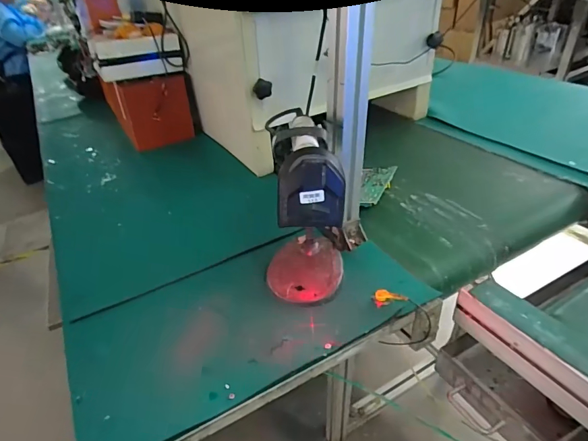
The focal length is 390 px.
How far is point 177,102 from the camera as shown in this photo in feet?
3.156

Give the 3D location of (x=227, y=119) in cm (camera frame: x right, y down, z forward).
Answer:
(-15.8, -23.9, 92.2)

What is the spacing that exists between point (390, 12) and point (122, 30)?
1.995 feet

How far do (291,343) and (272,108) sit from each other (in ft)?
1.502

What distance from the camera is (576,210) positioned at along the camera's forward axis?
0.724 metres

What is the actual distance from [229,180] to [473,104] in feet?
2.188

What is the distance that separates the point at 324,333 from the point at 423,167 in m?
0.552

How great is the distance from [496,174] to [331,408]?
64.4 cm

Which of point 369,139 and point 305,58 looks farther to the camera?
point 369,139

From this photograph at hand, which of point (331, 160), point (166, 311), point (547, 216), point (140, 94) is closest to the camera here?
point (331, 160)

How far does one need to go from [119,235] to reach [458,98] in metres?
0.930

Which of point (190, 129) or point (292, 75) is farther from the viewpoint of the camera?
point (190, 129)

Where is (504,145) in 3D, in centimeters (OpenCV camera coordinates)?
(43.8, -15.6, 86.6)

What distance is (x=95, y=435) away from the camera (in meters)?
0.393

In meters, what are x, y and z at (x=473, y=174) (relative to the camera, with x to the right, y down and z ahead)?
(0.367, -0.093, 0.844)

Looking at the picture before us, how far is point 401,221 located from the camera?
2.223 feet

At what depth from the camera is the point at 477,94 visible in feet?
3.649

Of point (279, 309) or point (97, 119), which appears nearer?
point (279, 309)

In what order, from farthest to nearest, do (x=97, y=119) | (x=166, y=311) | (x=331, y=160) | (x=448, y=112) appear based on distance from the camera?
(x=97, y=119), (x=448, y=112), (x=166, y=311), (x=331, y=160)

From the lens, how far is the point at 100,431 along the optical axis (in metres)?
0.396

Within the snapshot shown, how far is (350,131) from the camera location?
54.2cm

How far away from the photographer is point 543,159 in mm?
800

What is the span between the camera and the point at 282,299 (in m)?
0.531
